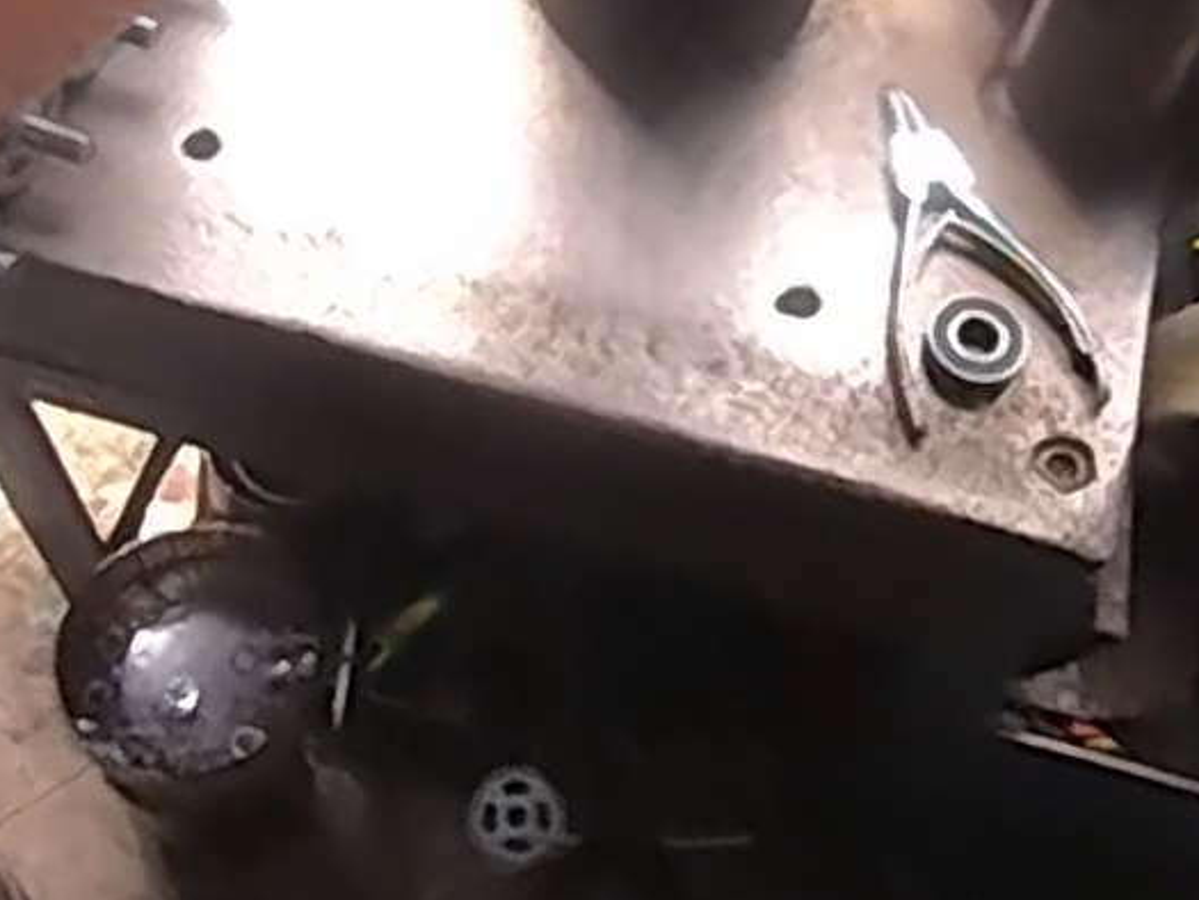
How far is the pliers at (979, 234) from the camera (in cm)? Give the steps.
Edge pixels: (893, 85), (961, 399)
Physical size across the line of sight ≈ 11.3 cm
Size in pixels = √((961 − 893)² + (399 − 85)²) = 321 px
Focal length ≈ 1680 px
Distance from the camera = focal length × physical size / size in pixels = 1680 × 11.3 / 321 = 59.1 cm
